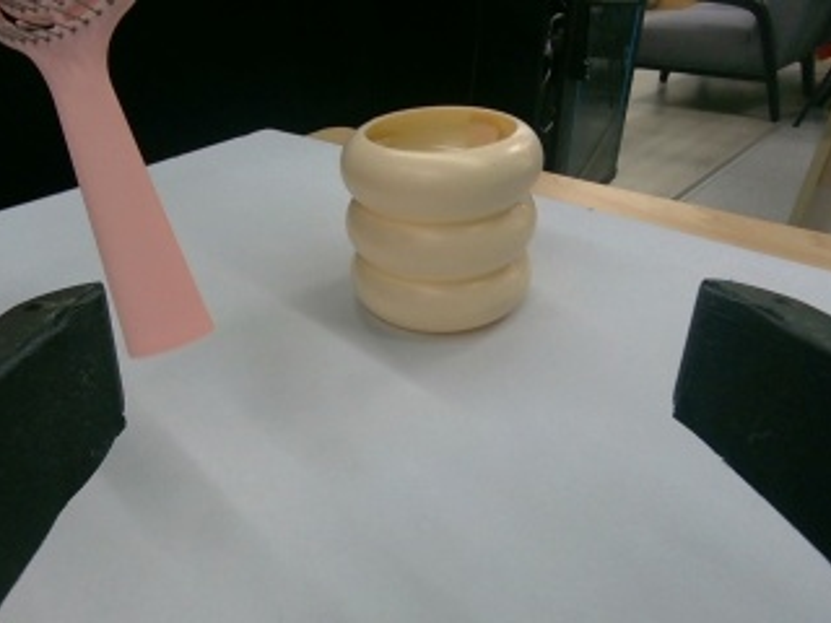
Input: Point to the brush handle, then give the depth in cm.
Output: 128,219, 19.2 centimetres
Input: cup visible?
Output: Yes
